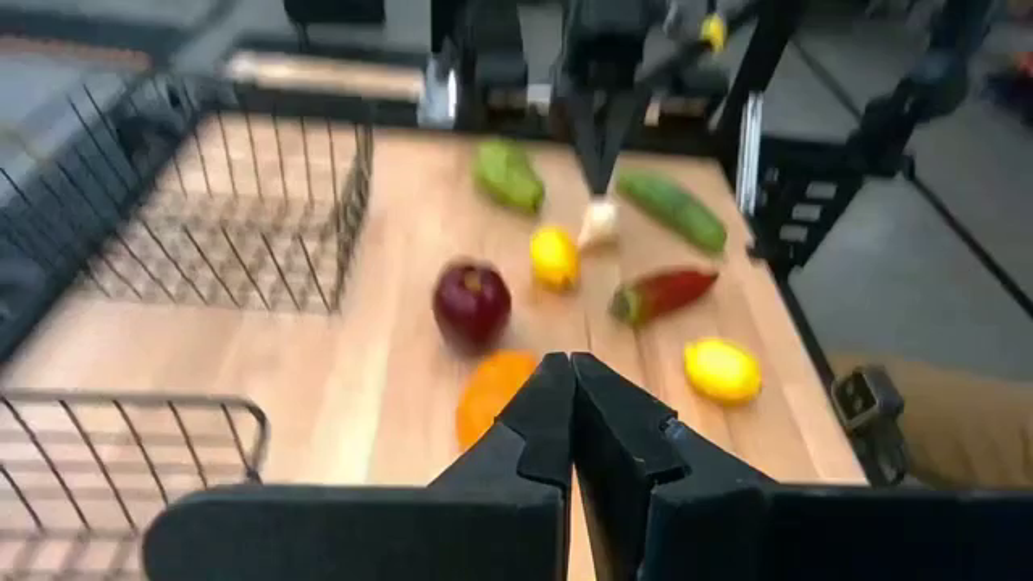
Operator: Can you tell how far the lemon at (722, 368) is from the camera?
Robot: Around 45.7cm.
Operator: Now determine: the pepper at (669, 289) or the orange fruit at (501, 376), which is farther from the camera?
Robot: Farther: the pepper
Operator: check: width of the pepper at (669, 289) < 8cm? (Y/N)
Robot: Y.
Operator: Is the apple small enough across to fit a 9.7cm opening? (Y/N)
Robot: Y.
Operator: Quick check: width of the lemon at (722, 368)?
Robot: Best guess: 6.8cm.
